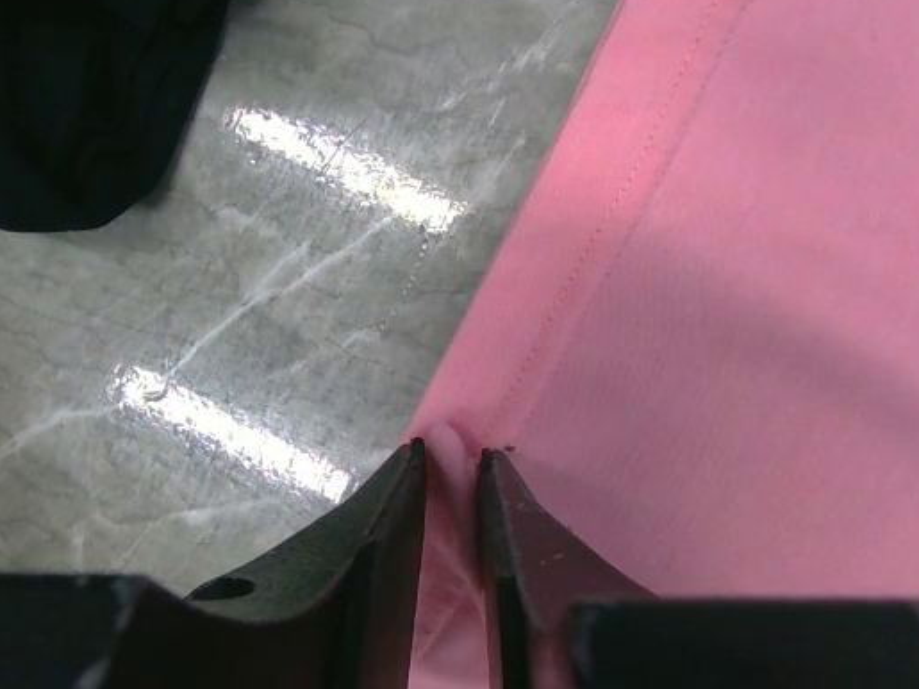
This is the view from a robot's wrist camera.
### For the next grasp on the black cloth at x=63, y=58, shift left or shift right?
Left, that's it.

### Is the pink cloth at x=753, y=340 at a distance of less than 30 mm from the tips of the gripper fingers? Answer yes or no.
no

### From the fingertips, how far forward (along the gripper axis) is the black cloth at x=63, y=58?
4.2 cm.

